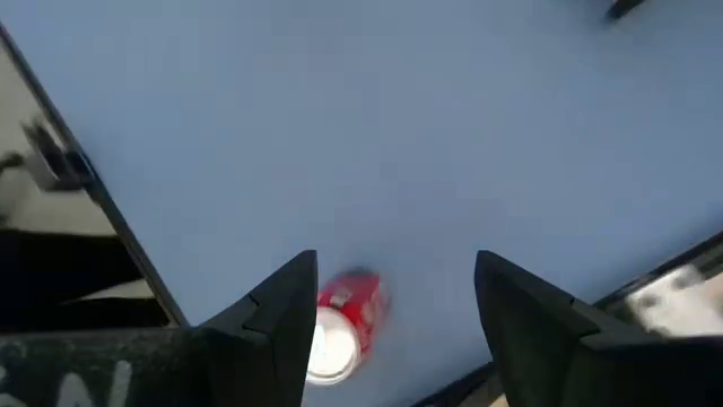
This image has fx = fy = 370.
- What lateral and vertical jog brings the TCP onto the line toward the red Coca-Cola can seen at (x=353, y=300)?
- Left 2.0 cm and down 10.2 cm.
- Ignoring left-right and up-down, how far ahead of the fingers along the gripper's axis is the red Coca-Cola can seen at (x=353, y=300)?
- 12.9 cm.
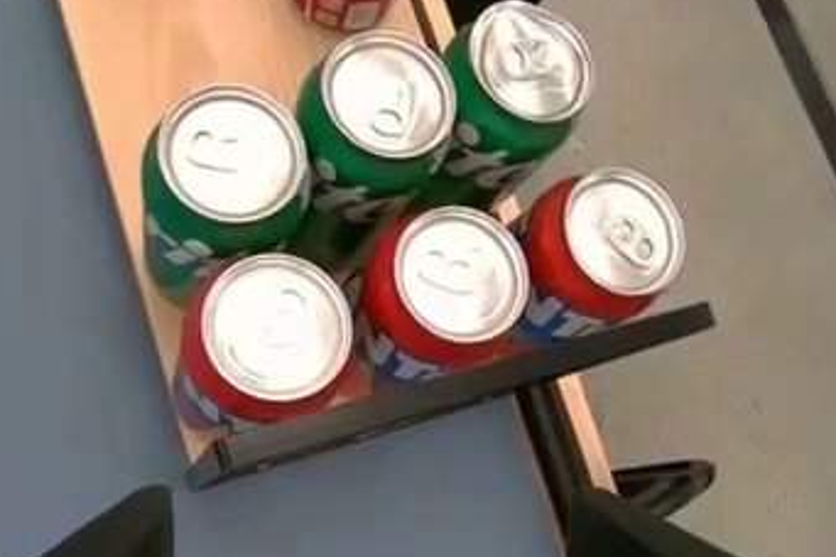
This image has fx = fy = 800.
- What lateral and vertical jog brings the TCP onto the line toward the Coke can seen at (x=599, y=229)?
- Right 10.8 cm and up 0.3 cm.
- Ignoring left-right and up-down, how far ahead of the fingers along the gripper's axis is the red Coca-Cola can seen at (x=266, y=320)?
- 18.0 cm.
